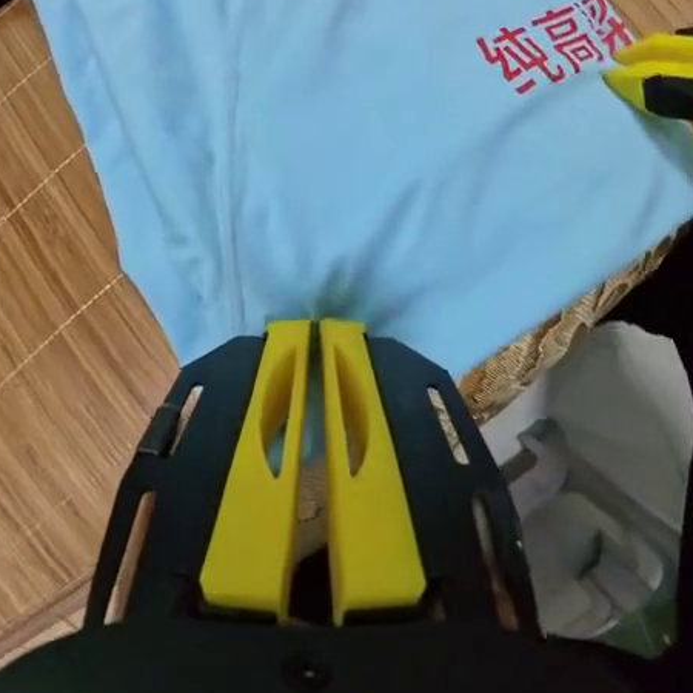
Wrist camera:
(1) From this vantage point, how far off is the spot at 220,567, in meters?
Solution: It's roughly 0.063 m from the lens.
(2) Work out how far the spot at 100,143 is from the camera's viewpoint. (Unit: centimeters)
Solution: Maybe 17.6 cm.
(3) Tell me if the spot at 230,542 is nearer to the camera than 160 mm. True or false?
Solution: true
